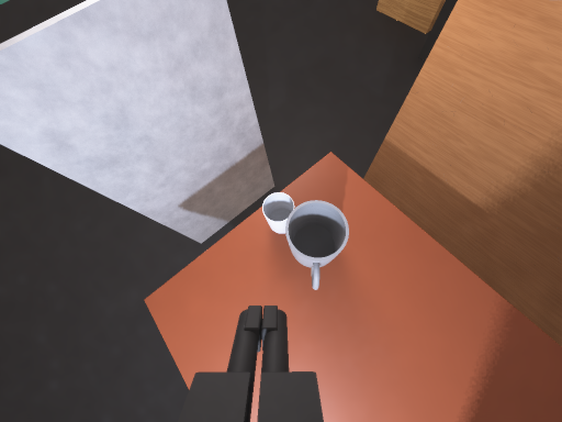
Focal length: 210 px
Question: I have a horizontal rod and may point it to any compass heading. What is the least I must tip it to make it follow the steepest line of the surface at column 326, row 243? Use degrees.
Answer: 1°

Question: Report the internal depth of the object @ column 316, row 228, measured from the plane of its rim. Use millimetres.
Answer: 109 millimetres

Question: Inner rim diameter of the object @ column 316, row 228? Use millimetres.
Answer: 86 millimetres

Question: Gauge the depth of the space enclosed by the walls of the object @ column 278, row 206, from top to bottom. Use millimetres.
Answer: 72 millimetres

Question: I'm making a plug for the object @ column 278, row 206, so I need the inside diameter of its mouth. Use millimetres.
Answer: 54 millimetres

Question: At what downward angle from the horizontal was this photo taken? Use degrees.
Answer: 68°

